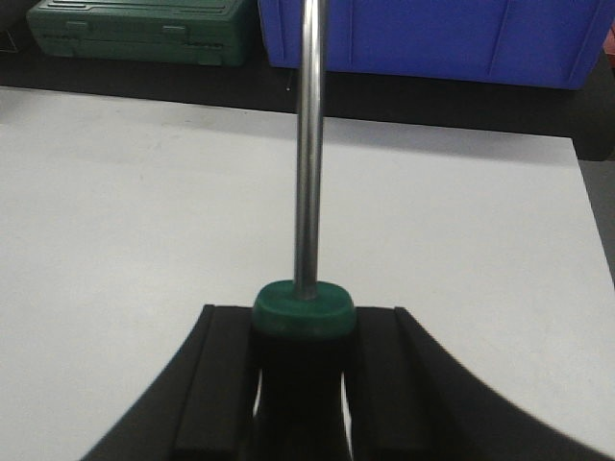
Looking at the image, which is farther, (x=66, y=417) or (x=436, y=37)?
(x=436, y=37)

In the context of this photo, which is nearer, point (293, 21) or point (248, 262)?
point (248, 262)

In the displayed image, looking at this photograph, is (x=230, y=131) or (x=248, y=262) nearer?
(x=248, y=262)

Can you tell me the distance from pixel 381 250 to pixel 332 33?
329 mm

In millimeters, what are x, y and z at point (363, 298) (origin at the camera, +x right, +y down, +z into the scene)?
(58, 84, 475)

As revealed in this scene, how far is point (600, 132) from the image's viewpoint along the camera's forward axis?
0.64m

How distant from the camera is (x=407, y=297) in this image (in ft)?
1.55

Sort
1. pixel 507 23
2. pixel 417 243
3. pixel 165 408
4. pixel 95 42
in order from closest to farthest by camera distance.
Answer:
pixel 165 408
pixel 417 243
pixel 507 23
pixel 95 42

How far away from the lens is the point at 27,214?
1.895 feet

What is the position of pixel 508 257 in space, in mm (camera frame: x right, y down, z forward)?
(214, 46, 504)

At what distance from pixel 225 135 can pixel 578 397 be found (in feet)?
1.68

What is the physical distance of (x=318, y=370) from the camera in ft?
0.35

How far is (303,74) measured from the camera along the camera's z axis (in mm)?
110

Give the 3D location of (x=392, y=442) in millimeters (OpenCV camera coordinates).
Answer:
(13, 35, 73)

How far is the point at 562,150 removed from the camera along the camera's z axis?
0.62m

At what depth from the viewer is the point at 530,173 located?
595 mm

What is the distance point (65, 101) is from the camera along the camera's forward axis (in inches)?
29.82

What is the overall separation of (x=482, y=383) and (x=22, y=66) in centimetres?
90.7

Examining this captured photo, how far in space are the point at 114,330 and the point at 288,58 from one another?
0.45m

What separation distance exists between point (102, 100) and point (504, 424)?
0.80 meters

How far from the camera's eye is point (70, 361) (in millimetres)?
438

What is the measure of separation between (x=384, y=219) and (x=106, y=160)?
38.1 cm

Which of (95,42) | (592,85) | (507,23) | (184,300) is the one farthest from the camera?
(95,42)
